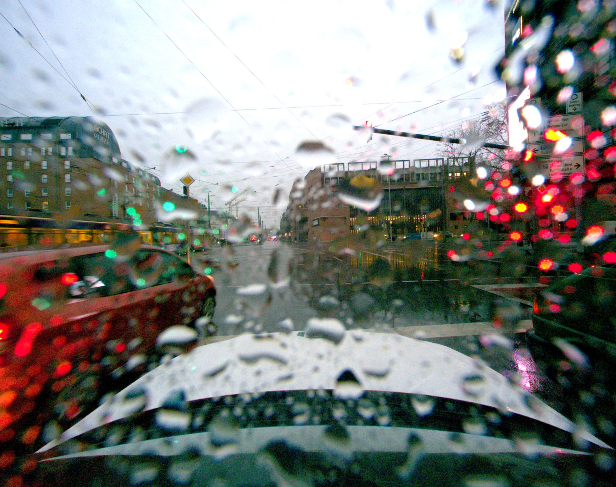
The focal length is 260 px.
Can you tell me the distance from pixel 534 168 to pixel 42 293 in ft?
53.8

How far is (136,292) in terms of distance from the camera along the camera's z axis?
2946 millimetres

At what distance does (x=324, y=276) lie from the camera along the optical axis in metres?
9.51

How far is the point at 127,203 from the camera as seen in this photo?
217 feet

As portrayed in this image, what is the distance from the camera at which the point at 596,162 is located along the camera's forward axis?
422 inches

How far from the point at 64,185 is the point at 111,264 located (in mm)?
70485

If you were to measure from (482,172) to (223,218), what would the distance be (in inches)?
518

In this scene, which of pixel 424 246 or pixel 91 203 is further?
pixel 91 203

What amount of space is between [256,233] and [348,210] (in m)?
24.3

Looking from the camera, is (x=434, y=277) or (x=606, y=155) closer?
(x=434, y=277)

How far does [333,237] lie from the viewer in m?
66.5

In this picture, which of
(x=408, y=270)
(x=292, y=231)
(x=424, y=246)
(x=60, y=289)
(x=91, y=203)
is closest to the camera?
(x=60, y=289)

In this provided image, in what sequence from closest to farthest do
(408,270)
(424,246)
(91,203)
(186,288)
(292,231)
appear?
(186,288)
(424,246)
(408,270)
(91,203)
(292,231)

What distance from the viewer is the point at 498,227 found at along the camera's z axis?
1283cm

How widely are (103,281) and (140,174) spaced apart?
8.62 m

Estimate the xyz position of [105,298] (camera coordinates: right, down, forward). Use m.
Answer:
(-2.04, 0.54, 2.66)

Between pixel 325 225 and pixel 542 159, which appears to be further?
pixel 325 225

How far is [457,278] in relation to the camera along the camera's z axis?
8585 mm

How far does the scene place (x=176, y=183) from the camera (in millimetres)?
10477

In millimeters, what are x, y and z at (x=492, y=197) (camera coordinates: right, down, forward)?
(9568, -2351, 12912)

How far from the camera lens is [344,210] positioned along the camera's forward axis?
66.0 meters

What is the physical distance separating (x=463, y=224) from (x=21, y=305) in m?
73.6

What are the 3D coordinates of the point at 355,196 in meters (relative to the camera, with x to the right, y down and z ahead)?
(12.32, -11.88, 65.35)
